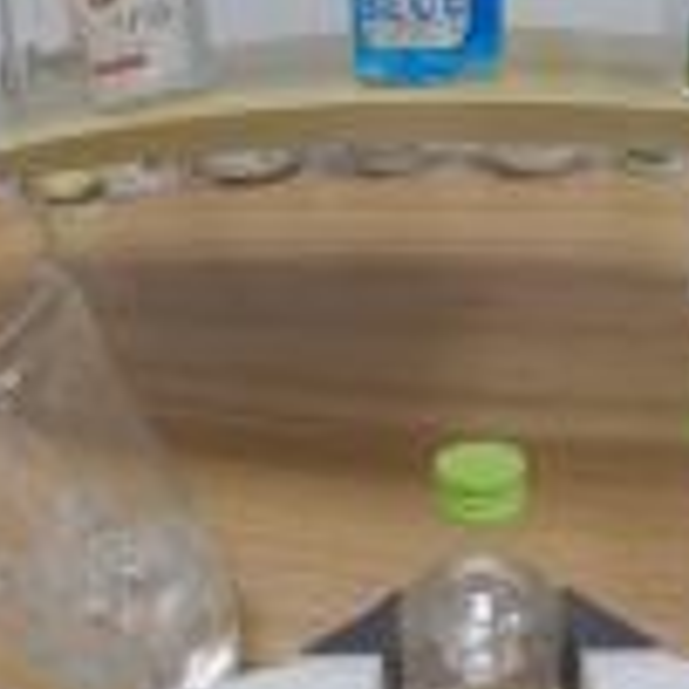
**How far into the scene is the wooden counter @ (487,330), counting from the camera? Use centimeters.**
32.5 centimetres

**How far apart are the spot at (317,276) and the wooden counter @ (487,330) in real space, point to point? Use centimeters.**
13.3 centimetres

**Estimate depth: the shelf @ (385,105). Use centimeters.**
12.2 centimetres

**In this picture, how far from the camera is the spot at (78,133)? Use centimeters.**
14.6 centimetres

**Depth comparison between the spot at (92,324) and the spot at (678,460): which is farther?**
The spot at (678,460)

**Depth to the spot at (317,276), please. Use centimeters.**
40.6 centimetres

